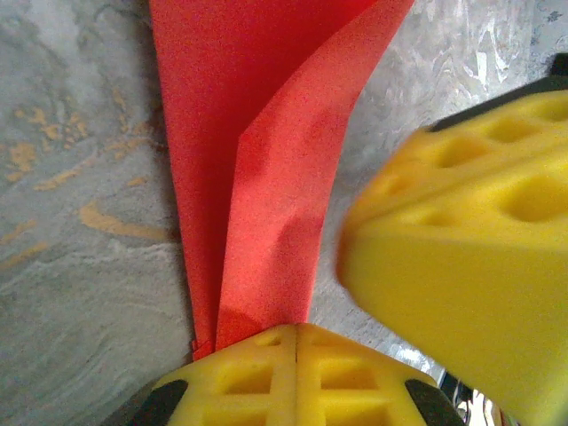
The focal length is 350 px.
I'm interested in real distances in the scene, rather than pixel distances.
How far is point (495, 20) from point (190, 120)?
0.905ft

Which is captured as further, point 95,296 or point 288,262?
point 288,262

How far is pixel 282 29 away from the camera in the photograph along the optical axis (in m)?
0.074

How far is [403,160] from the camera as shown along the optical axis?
7.3 cm

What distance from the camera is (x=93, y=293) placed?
5.7cm

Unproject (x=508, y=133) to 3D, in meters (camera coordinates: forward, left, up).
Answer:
(0.072, -0.046, 0.017)

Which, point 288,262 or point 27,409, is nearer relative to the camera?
point 27,409

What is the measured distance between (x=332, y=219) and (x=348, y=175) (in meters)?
0.016

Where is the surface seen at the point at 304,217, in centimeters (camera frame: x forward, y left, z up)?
(9.2, -0.4, -0.1)

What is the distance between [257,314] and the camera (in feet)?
0.272

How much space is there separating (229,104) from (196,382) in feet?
0.171

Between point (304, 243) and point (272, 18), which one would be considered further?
point (304, 243)

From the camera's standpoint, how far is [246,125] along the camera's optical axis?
70 millimetres

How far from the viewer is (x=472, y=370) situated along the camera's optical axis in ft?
0.181

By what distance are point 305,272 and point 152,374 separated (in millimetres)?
45

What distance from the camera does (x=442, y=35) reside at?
166 millimetres

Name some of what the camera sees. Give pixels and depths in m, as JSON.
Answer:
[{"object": "part-folded red paper", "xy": [266, 177], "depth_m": 0.077}]

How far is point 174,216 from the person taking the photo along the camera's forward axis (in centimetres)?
6.6
